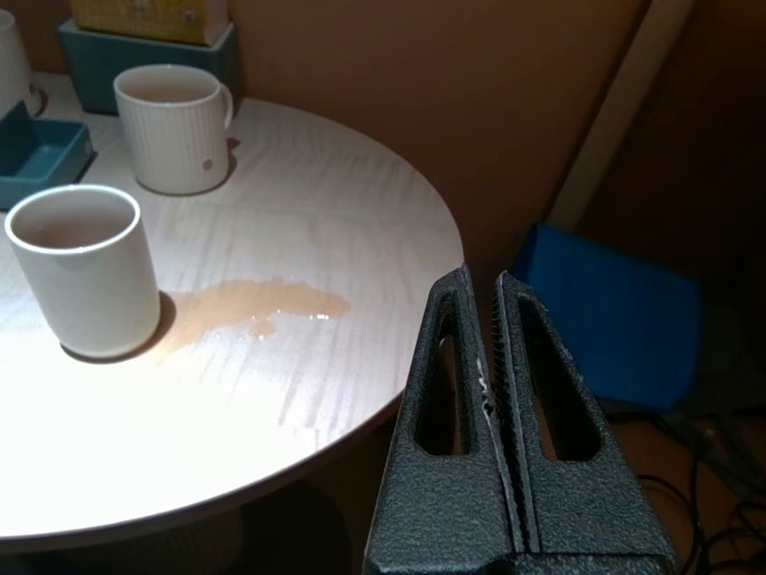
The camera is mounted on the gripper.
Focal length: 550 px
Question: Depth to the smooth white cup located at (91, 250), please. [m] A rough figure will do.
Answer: Approx. 0.32 m

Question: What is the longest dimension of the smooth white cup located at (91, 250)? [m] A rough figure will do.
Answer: Approx. 0.12 m

